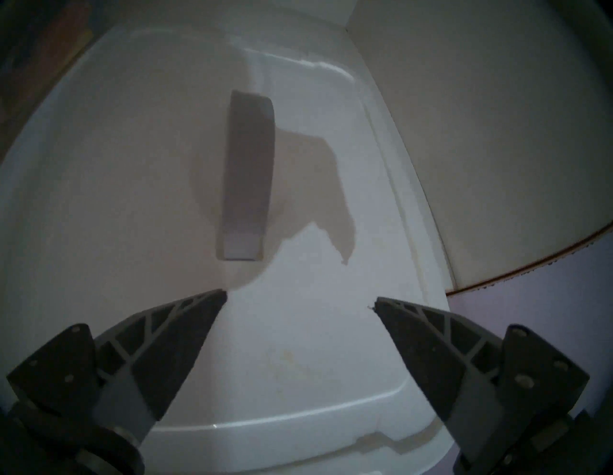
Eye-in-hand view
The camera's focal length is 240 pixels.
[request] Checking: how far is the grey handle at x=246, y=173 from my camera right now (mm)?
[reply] Roughly 120 millimetres.
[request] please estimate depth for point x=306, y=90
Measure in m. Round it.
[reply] About 0.24 metres from the camera.
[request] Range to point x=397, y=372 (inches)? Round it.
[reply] Estimated at 5 inches.
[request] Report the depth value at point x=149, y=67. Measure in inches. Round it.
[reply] Somewhere near 7 inches.
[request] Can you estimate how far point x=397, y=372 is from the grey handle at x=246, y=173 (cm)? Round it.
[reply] My estimate is 15 centimetres.
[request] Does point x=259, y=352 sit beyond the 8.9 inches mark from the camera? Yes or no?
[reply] no
